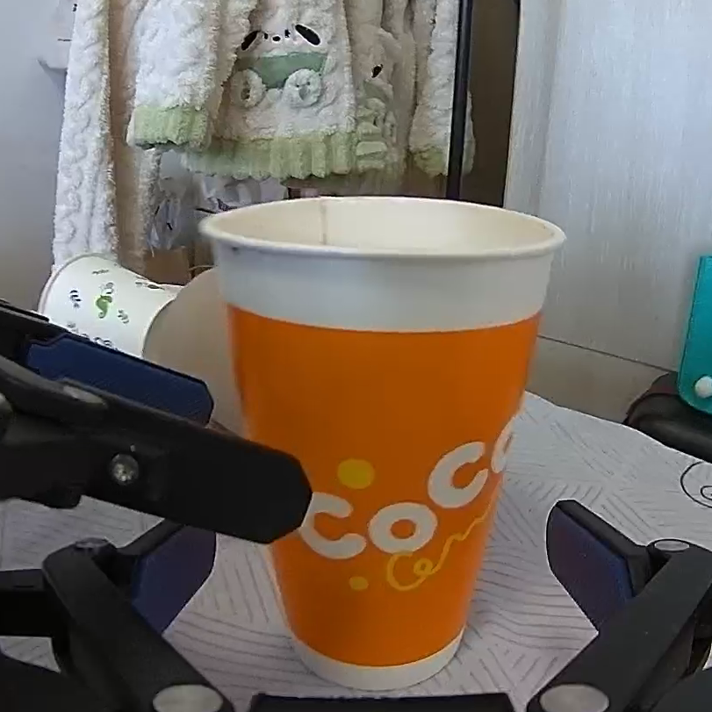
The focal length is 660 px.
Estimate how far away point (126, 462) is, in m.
0.100
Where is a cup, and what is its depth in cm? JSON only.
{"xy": [382, 322], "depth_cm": 13.1}
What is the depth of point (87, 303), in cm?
34.4
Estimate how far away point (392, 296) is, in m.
0.128
